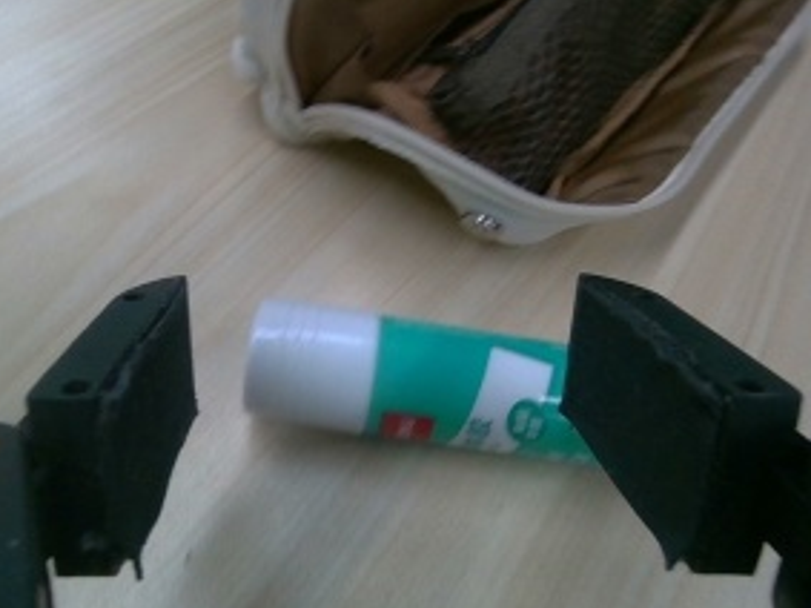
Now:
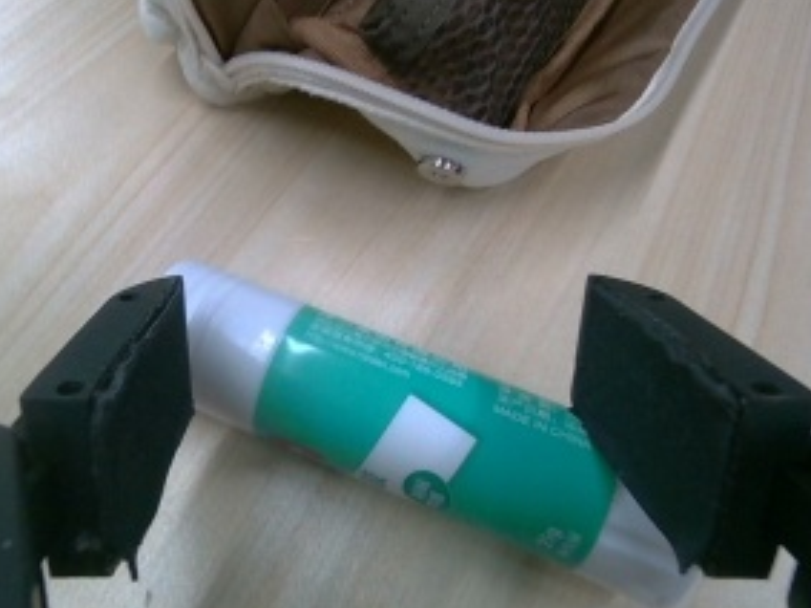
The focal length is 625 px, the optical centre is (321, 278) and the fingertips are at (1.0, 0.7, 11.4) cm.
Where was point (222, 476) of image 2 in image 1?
[262, 463]
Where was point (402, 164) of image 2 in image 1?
[446, 216]
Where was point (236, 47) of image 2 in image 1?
[316, 97]
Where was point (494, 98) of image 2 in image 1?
[534, 169]
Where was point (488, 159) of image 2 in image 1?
[524, 221]
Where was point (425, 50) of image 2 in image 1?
[481, 122]
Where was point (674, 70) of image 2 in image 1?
[693, 166]
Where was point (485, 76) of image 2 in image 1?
[529, 149]
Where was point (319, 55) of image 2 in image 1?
[390, 114]
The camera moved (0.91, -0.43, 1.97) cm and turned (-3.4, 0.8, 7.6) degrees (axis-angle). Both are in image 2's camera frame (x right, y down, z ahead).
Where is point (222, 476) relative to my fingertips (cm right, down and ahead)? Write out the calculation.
Match in image 1: (262, 463)
Lens distortion: small
Without the rotation = (262, 463) rotated by (3.4, -0.8, -7.6) degrees = (276, 430)
Disparity in x = 276 - 222 = 54 px
Pixels from centre = 276 - 321 = -45 px
Depth = (focal length × move right - pixels from centre × move ahead) / disparity = (625 × 0.91 - (-45) × 1.97) / 54 = (568.75 - (-88.65)) / 54 = 657.4 / 54 = 12.2 cm
Right of the camera = (x - centre x) × depth / focal length = (222 - 321) × 12.2 / 625 = -1.9 cm
Down from the camera = (y - centre y) × depth / focal length = (476 - 278) × 12.2 / 625 = 3.9 cm
Offset = (right, down, depth) - fingertips = (-1.9, 3.9, 12.2) - (1.0, 0.7, 11.4) = (-2.9, 3.2, 0.8) cm
Would closing now pinch that exact spot? no
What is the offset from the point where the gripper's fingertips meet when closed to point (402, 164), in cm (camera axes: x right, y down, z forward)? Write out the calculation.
Match in image 1: (446, 216)
Lens distortion: small
Without the rotation = (446, 216) rotated by (3.4, -0.8, -7.6) degrees = (426, 163)
Disparity in x = 426 - 402 = 24 px
Pixels from centre = 426 - 321 = 105 px
Depth = (focal length × move right - pixels from centre × move ahead) / disparity = (625 × 0.91 - 105 × 1.97) / 24 = (568.75 - 206.85) / 24 = 361.9 / 24 = 15.1 cm
Right of the camera = (x - centre x) × depth / focal length = (402 - 321) × 15.1 / 625 = 2.0 cm
Down from the camera = (y - centre y) × depth / focal length = (164 - 278) × 15.1 / 625 = -2.8 cm
Offset = (right, down, depth) - fingertips = (2.0, -2.8, 15.1) - (1.0, 0.7, 11.4) = (1.0, -3.5, 3.7) cm
Would closing now pinch that exact spot? no
